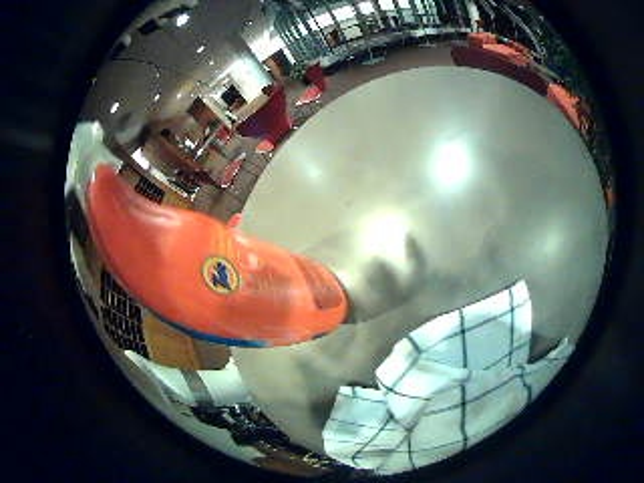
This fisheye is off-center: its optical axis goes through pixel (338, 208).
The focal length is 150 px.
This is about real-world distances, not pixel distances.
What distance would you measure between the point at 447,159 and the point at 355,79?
3364 millimetres

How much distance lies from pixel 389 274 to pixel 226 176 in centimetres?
226.0

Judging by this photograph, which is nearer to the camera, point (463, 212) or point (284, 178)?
point (463, 212)

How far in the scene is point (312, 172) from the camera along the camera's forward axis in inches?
11.23

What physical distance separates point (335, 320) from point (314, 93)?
7.370ft

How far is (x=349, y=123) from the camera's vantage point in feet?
1.056

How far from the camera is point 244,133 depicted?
1050 mm

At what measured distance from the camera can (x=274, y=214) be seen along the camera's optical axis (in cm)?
27.0

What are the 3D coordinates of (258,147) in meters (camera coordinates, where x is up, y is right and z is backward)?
(0.633, -0.947, -1.541)

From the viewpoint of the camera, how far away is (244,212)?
1.062 feet

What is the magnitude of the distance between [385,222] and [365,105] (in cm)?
31.1

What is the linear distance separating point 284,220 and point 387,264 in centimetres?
18.0

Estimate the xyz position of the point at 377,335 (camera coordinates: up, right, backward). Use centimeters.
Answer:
(-13.3, 3.6, -12.0)

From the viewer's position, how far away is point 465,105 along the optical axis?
0.218 metres

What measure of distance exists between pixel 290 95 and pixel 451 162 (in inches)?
173.42

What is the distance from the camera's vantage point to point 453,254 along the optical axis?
0.428ft

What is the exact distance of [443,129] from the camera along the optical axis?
0.695 feet

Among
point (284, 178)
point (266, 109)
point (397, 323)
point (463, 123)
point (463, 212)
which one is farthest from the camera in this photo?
point (266, 109)

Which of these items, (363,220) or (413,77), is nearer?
(363,220)

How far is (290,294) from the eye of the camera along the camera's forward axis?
0.082 meters

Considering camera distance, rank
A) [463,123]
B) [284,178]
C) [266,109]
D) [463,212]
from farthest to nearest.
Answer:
[266,109] → [284,178] → [463,123] → [463,212]

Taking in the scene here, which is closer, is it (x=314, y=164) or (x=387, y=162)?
(x=387, y=162)

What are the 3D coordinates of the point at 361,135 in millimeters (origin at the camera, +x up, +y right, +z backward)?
(133, 38, -283)
